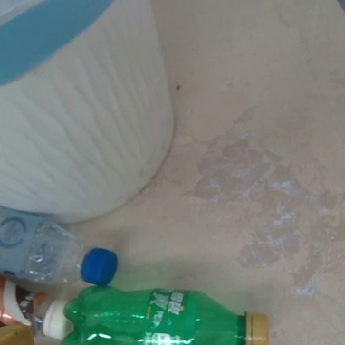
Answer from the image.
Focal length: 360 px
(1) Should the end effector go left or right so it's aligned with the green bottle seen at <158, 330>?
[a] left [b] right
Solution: a
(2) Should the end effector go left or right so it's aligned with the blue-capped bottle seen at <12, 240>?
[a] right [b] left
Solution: b
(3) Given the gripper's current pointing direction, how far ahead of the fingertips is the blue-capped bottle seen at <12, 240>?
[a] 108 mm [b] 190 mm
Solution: b
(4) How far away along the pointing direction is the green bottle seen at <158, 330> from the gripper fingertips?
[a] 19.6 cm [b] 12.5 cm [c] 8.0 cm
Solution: b
